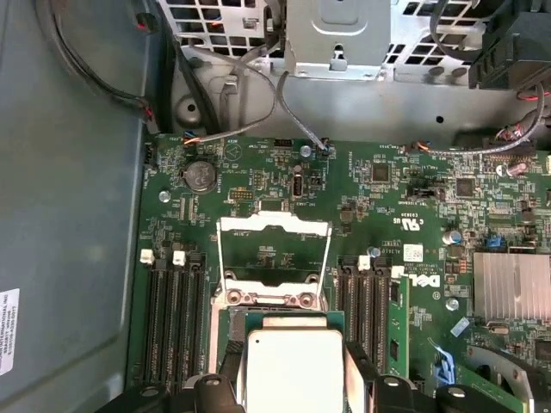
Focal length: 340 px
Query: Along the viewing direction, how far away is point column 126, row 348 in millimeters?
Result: 221 millimetres
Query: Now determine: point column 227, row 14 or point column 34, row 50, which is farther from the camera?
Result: Point column 227, row 14
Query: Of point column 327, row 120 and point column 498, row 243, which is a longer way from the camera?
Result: Point column 327, row 120
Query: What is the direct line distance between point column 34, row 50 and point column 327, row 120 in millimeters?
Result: 180 millimetres
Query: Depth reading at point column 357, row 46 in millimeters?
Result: 156 millimetres
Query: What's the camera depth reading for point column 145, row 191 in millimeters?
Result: 232 millimetres
